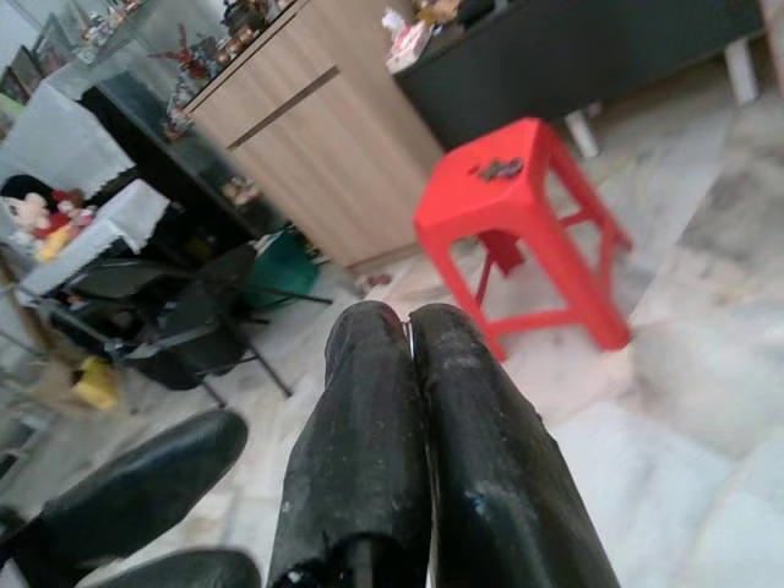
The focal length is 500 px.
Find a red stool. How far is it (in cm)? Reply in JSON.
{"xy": [505, 208], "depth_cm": 87.8}
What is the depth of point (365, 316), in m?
0.089
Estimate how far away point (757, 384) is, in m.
0.825
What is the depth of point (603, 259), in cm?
105.4
